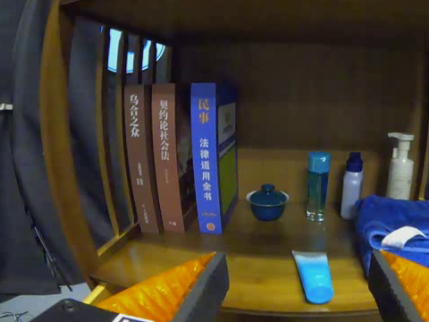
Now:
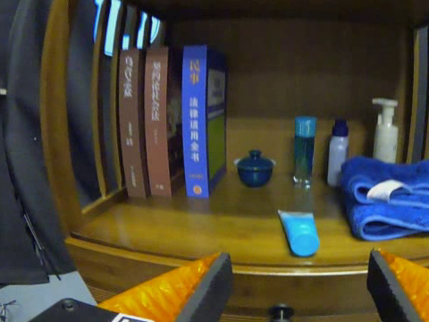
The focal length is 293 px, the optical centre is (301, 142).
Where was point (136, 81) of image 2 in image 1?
[143, 120]
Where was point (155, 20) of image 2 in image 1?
[160, 46]
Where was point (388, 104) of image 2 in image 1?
[404, 138]
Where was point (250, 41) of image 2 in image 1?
[261, 68]
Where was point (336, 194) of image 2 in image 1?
[349, 230]
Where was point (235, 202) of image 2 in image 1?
[248, 238]
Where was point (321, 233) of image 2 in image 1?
[335, 277]
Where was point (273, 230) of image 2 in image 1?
[287, 274]
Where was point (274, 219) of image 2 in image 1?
[288, 260]
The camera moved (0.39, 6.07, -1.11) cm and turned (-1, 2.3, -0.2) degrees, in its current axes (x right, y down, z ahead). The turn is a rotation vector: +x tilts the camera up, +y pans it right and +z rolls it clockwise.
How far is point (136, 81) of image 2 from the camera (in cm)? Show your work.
Match in image 1: (143, 120)
Lens distortion: too large to triangulate
Depth ~ 38.5 cm
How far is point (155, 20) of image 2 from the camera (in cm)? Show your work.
Match in image 1: (160, 46)
Lens distortion: too large to triangulate
Depth ~ 50.7 cm
